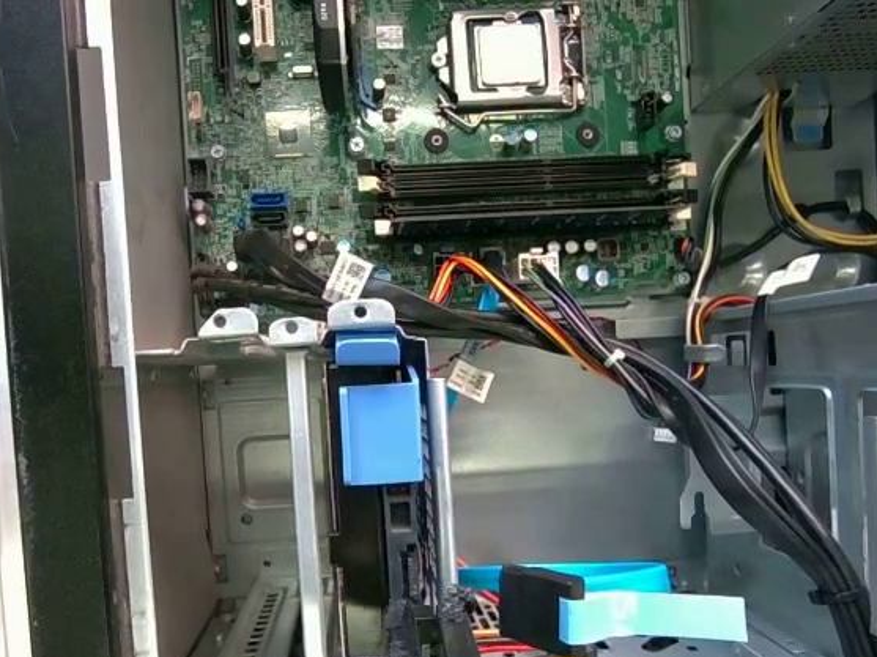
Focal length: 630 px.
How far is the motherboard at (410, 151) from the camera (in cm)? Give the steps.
Real size: about 24.4 cm
Opposite edges: (186, 151), (685, 151)
Apparent size = 685 - 186 = 499 px
Distance = focal length * real size / apparent size = 630 * 24.4 / 499 = 30.8 cm
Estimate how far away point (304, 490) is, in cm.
16.6
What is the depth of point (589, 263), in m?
0.305
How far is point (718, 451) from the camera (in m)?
0.215
